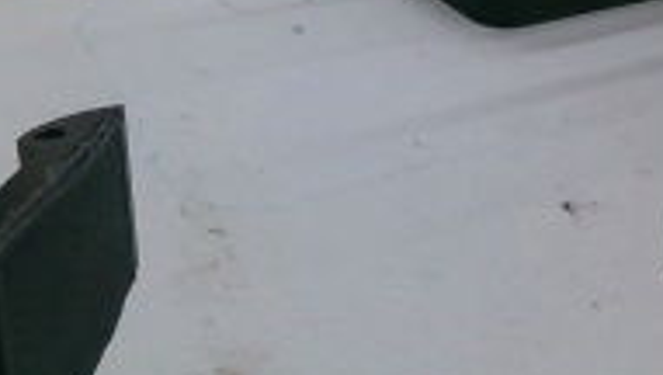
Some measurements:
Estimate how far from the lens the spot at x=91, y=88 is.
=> 0.300 m.
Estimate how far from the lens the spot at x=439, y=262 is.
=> 0.230 m.
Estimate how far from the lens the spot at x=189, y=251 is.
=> 0.229 m.
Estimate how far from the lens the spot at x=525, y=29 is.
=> 0.363 m.
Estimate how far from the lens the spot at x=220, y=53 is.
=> 0.328 m.
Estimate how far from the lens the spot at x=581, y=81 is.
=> 0.325 m.
